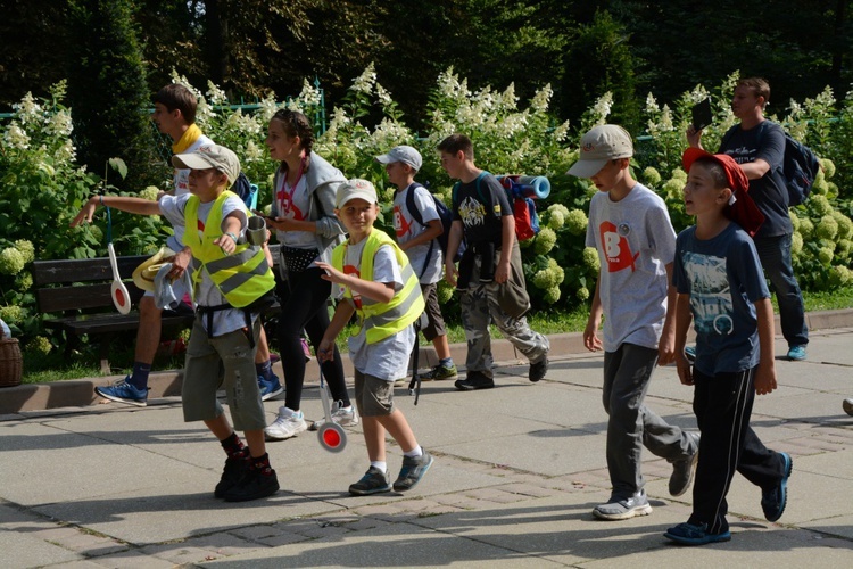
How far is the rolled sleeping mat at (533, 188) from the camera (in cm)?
1876.4
